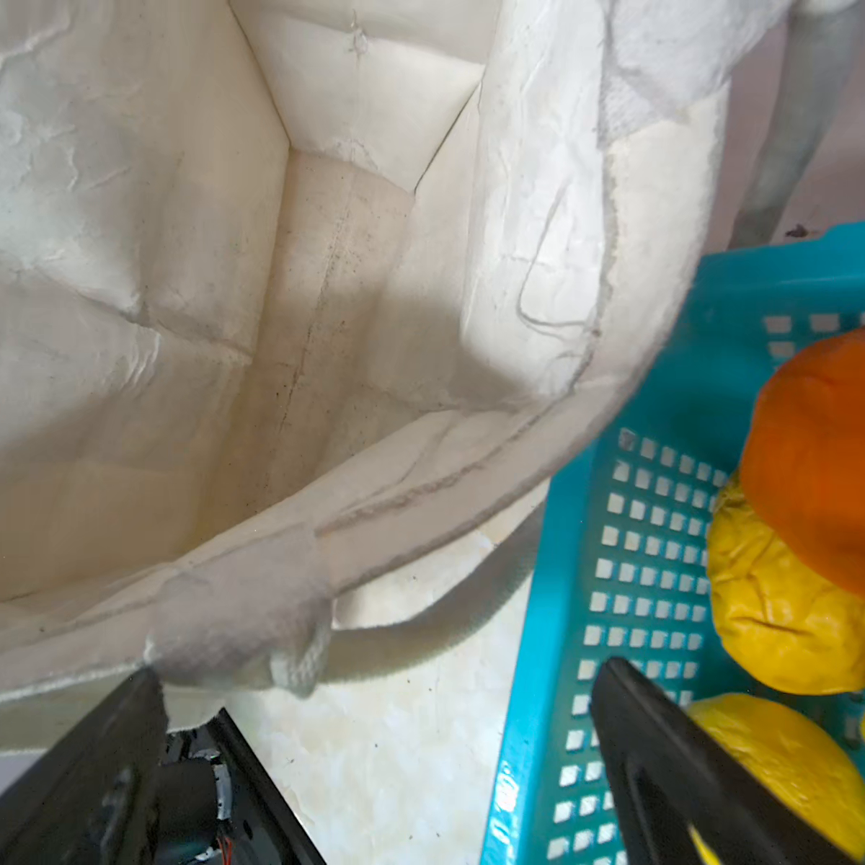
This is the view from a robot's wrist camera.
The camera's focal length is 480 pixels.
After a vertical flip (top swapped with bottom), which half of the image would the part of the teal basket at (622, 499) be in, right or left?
Right.

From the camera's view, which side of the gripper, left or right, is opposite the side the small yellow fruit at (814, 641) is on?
Left.

